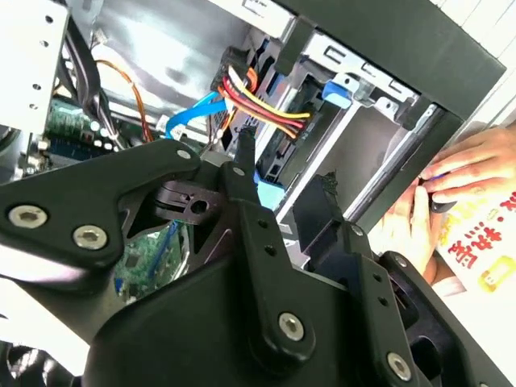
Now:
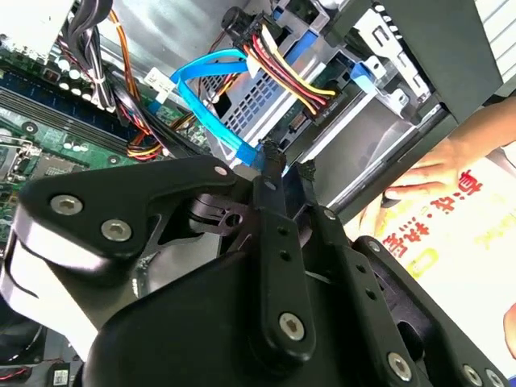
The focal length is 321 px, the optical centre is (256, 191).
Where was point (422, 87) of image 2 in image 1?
[404, 92]
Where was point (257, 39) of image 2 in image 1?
[227, 80]
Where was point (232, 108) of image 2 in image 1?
[232, 140]
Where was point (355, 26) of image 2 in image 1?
[303, 52]
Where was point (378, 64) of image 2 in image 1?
[349, 79]
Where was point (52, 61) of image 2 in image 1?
[86, 125]
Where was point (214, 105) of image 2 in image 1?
[221, 139]
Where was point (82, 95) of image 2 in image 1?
[113, 148]
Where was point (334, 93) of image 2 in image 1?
[308, 115]
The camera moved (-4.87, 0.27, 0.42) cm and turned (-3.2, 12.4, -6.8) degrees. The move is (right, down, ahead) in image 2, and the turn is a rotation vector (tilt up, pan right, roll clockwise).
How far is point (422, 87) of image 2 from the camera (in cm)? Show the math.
Same point in image 1: (404, 92)
Lens distortion: small
Corrected for the turn = (404, 92) rotated by (3.2, -12.4, 6.8) degrees = (339, 94)
Disparity in x = 339 - 422 = -83 px
Pixels from centre = 339 - 256 = 83 px
Depth = (focal length × move right - pixels from centre × move ahead) / disparity = (321 × (-4.87) - 83 × 0.42) / (-83) = (-1563.27 - 34.86) / (-83) = -1598.13 / (-83) = 19.3 cm
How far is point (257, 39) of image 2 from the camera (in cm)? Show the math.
Same point in image 1: (227, 80)
Lens distortion: small
Corrected for the turn = (227, 80) rotated by (3.2, -12.4, 6.8) degrees = (169, 47)
Disparity in x = 169 - 257 = -88 px
Pixels from centre = 169 - 256 = -87 px
Depth = (focal length × move right - pixels from centre × move ahead) / disparity = (321 × (-4.87) - (-87) × 0.42) / (-88) = (-1563.27 - (-36.54)) / (-88) = -1526.73 / (-88) = 17.3 cm
